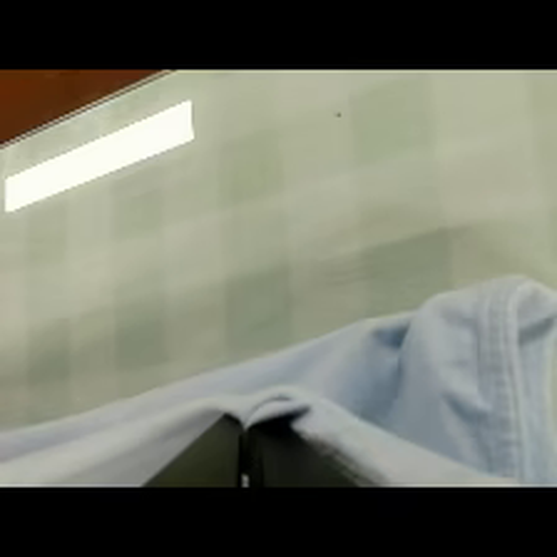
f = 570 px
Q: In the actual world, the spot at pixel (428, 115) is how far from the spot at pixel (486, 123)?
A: 0.9 inches
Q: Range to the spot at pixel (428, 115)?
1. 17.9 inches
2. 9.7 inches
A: 2
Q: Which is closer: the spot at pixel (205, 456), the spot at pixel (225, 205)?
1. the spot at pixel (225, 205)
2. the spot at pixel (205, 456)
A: 2
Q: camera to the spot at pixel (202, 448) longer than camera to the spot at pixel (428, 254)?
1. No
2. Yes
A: 1
